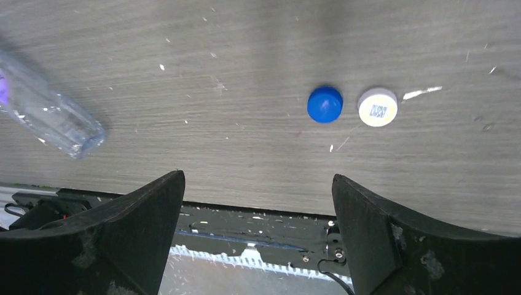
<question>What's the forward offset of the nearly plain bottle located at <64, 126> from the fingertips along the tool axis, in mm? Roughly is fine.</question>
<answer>128</answer>
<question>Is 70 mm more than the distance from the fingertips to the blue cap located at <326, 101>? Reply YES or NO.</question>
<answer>NO.</answer>
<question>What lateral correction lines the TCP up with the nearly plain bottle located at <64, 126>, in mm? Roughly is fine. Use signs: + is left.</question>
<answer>224</answer>
